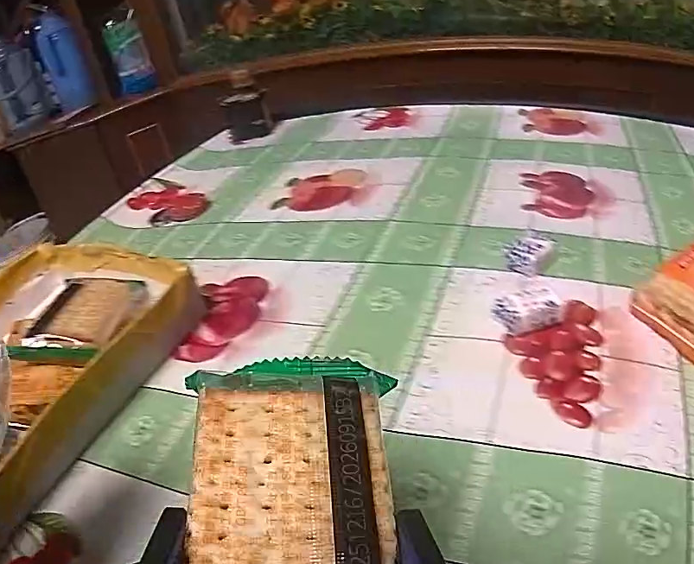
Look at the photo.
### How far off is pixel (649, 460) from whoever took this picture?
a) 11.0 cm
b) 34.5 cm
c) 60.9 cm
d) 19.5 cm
d

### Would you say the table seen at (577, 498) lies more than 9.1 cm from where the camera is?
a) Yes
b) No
a

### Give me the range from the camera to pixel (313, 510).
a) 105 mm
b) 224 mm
a

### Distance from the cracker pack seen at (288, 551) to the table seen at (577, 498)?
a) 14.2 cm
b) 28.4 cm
a

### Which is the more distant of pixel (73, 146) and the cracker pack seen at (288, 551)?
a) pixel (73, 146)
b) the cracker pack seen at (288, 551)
a

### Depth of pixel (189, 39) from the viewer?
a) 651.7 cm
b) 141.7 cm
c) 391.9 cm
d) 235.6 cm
b

